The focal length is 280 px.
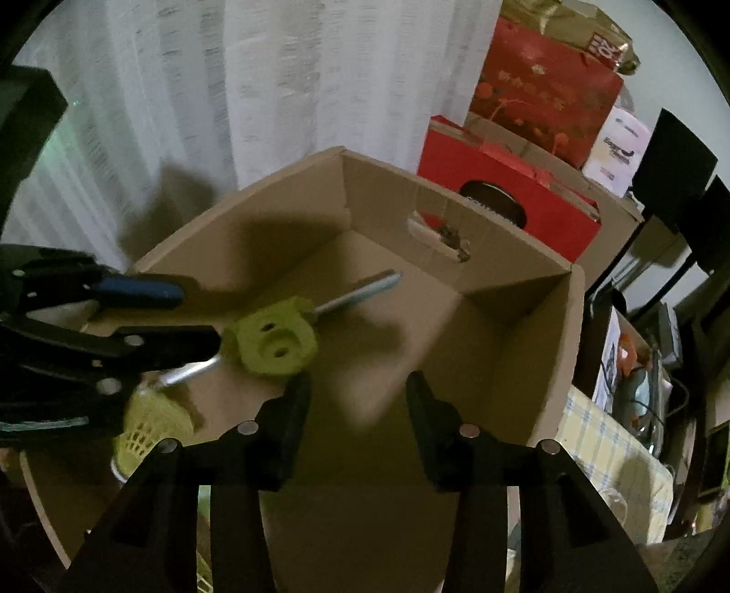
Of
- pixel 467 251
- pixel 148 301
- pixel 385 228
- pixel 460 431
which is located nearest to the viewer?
pixel 460 431

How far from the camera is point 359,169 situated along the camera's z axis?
0.221 m

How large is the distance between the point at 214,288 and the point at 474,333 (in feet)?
0.692

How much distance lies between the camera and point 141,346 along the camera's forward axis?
0.262ft

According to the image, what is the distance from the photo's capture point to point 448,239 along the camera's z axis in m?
0.215

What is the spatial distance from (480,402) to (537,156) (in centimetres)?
40.4

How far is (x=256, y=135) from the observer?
0.537ft

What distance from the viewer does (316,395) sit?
0.186 meters

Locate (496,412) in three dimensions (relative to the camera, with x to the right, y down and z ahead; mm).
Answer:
(83, 67, 147)

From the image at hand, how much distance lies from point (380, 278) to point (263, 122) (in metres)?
0.163

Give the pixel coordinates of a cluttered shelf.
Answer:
[639,388]

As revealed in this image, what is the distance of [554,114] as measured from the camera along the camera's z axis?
0.287 metres

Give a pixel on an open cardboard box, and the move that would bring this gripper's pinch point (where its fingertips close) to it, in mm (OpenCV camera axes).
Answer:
(548,347), offset (106, -11, 2)

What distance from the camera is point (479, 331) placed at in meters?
0.223

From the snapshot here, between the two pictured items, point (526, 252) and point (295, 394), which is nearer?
point (295, 394)

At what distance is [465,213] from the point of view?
0.187m

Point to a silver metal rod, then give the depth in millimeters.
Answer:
(359,294), 229 millimeters

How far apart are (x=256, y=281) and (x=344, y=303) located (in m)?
0.076

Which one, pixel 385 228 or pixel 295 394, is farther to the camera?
pixel 385 228

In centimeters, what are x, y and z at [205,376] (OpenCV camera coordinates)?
(-11.8, 5.6, 18.3)
